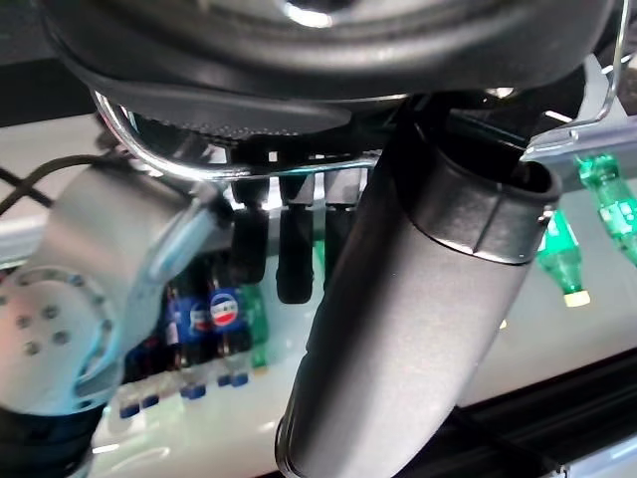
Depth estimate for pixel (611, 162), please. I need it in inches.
21.9 inches

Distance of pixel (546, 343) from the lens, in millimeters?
669 millimeters

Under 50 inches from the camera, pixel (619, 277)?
yes

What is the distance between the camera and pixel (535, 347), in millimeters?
665 millimeters

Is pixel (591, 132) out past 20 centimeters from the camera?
yes

